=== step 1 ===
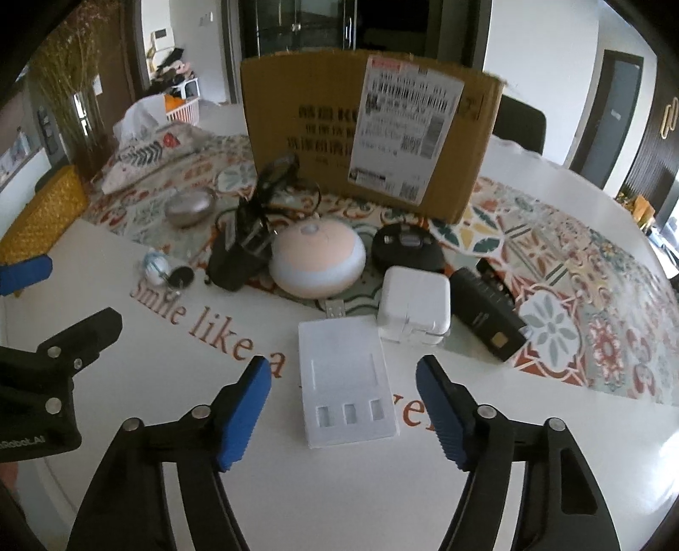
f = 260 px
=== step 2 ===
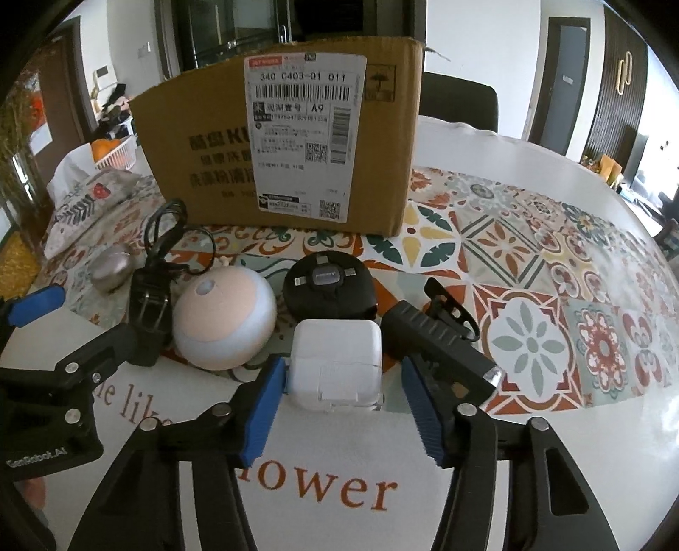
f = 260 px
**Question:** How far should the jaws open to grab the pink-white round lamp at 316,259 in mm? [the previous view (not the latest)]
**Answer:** 65

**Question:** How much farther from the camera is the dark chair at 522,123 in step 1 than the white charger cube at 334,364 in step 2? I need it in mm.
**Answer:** 407

